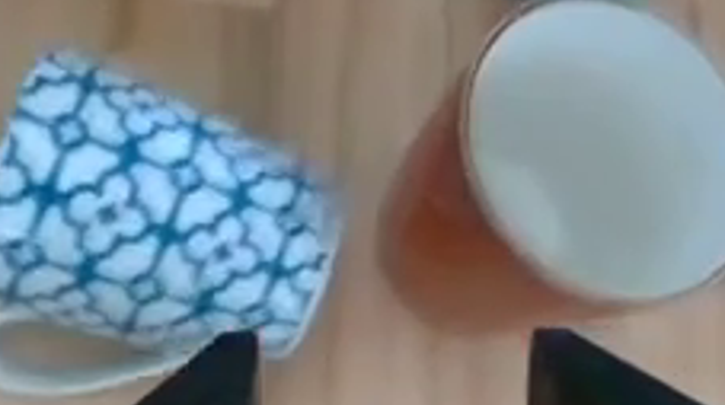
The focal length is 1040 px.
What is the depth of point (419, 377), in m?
0.388
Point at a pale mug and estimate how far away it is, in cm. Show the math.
Position in the image: (576, 205)
Opposite edges: (542, 1), (610, 312)
Apparent size = sqrt((610 - 542)**2 + (312 - 1)**2) = 318 px
True size ~ 9.3 cm
Depth = focal length * true size / apparent size = 1040 * 9.3 / 318 = 30.4 cm
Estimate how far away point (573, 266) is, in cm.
28.5
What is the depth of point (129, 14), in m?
0.403
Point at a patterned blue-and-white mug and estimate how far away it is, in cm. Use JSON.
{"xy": [158, 231], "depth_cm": 29.6}
